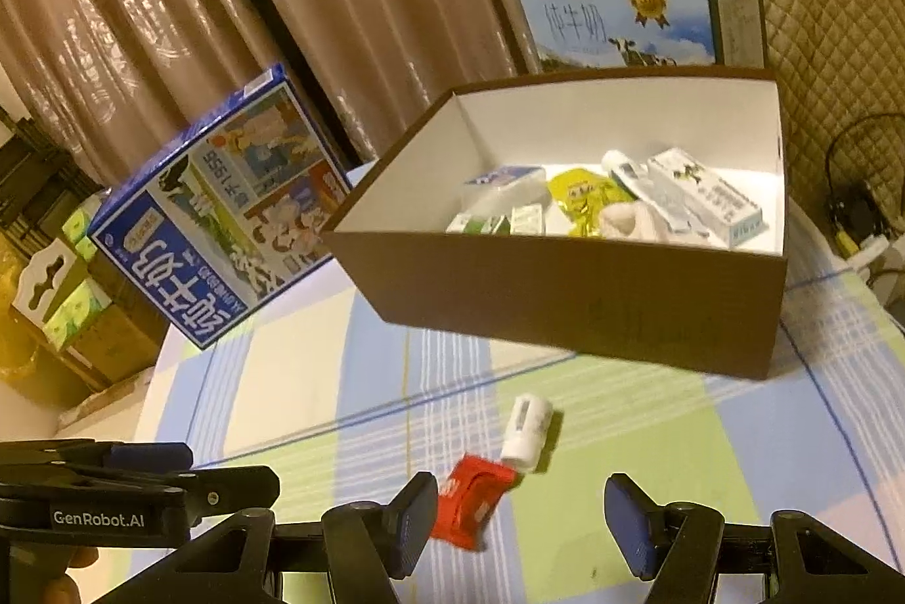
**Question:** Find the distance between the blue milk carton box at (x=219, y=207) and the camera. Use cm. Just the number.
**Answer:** 42.9

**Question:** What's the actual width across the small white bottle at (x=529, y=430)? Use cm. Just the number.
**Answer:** 2.7

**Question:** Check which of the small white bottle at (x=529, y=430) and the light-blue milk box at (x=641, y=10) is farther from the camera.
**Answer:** light-blue milk box

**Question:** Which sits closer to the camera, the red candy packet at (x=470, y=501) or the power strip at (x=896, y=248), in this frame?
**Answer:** red candy packet

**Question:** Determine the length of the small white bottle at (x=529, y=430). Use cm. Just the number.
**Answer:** 5.1

